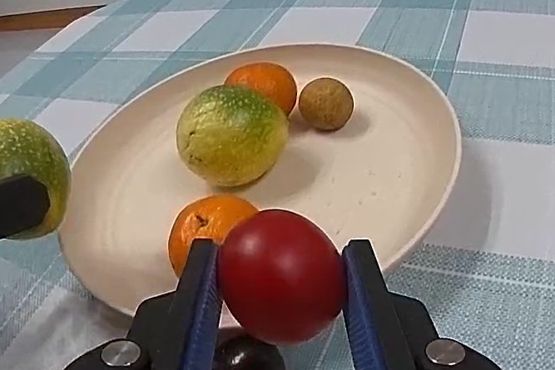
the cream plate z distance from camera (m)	0.24
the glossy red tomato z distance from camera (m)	0.10
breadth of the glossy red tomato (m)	0.03
